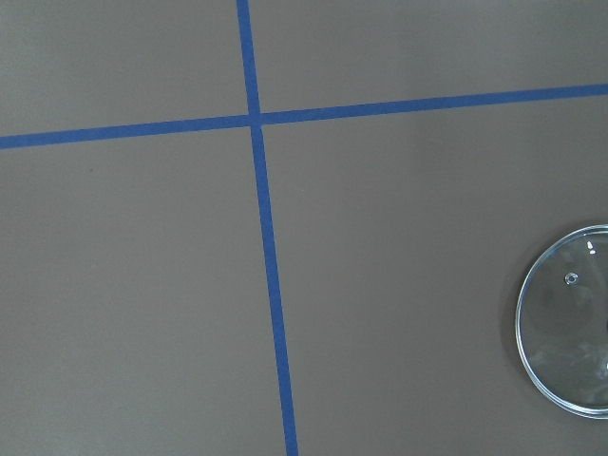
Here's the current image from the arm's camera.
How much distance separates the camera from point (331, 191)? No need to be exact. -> 38 centimeters
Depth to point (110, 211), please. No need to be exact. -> 37 centimeters
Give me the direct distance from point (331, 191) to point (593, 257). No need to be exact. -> 25 centimeters
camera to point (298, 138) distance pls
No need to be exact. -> 38 centimeters
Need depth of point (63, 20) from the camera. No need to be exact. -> 36 centimeters
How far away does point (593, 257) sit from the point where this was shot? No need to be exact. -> 40 centimeters
